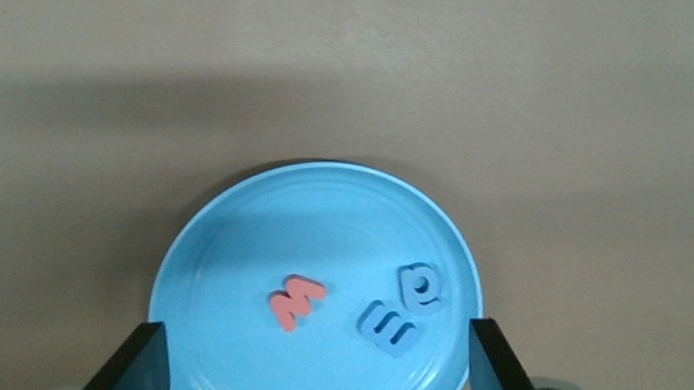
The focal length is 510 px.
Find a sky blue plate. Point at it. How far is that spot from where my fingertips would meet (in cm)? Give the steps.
Where the fingertips would meet: pixel (319, 327), depth ≈ 16.4 cm
Sky blue plate: pixel (316, 296), depth ≈ 31.2 cm
Ahead = object depth − fingertip depth = 31.2 − 16.4 = 14.8 cm
Right of the fingertips ≈ -1.1 cm
Down from the fingertips ≈ 3.5 cm
Straight-line distance = √(ahead² + right² + down²) = √(14.8² + (-1.1)² + 3.5²) = 15.2 cm
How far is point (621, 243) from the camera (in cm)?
34.5
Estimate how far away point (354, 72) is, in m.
0.310
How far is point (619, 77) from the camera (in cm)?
33.0
